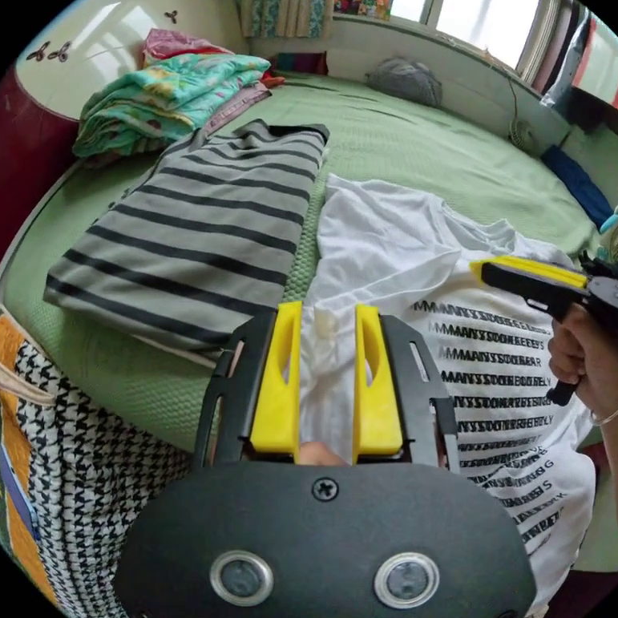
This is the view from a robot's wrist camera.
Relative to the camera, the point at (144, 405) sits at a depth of 215 millimetres.
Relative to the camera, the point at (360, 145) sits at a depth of 441 millimetres.
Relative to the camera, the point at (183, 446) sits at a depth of 230 millimetres.
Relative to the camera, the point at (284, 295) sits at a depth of 262 millimetres.
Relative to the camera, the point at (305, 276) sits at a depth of 271 millimetres.
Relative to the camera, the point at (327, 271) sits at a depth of 266 millimetres.
